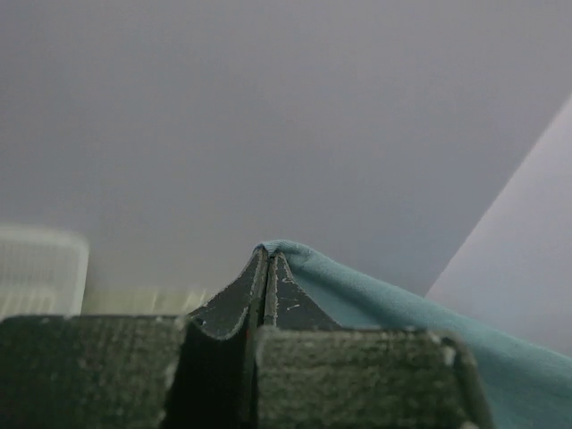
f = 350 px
The depth of the spot at <327, 112> is 0.629 metres.
The spot at <294, 159> sits 0.664 metres from the camera.
The camera sees the spot at <296, 113> at a depth of 0.611 metres.
The spot at <86, 108> sits 0.509 metres from the camera.
The range from the camera to the spot at <275, 214> is 0.725 metres.
Taking the spot at <230, 324> as the reference, the spot at <393, 177> is farther away by 0.692 metres.
